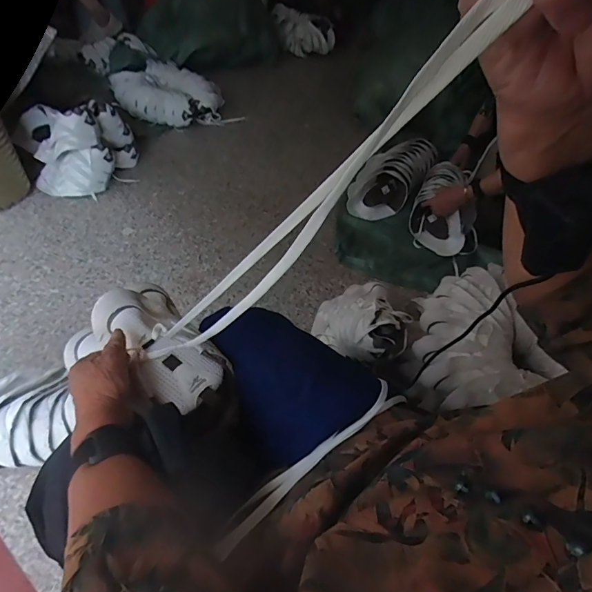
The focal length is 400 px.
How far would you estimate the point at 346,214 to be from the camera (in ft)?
4.648

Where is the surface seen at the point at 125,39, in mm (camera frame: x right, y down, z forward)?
(-872, -1312, 2047)

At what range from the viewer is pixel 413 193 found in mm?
1492

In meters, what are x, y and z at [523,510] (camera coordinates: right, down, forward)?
(0.115, 0.108, 0.203)

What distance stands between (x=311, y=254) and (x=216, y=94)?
1037 mm

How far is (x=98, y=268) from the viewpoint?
1.154 metres

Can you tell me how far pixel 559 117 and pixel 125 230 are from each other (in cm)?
128.4

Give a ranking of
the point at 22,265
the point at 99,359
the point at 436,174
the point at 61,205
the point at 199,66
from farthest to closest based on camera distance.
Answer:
the point at 199,66 → the point at 436,174 → the point at 61,205 → the point at 22,265 → the point at 99,359

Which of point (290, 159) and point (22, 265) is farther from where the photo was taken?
point (290, 159)

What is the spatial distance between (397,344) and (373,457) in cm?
53.8

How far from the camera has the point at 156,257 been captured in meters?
1.213

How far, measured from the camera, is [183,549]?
26.2cm

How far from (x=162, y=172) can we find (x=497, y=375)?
1332 millimetres

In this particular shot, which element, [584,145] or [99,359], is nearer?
[584,145]

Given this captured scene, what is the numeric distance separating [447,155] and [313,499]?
1.574 meters

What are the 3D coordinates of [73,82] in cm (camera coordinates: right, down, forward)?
(-112.2, -107.9, 202.6)

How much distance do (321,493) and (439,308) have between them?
0.653m

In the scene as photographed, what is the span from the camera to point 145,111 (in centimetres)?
171.4

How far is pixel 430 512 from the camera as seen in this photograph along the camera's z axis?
0.774 ft

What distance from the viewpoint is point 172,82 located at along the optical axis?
1.811 meters

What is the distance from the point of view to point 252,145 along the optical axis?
176.5 centimetres

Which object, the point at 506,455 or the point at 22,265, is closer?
the point at 506,455

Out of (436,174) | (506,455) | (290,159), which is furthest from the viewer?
(290,159)
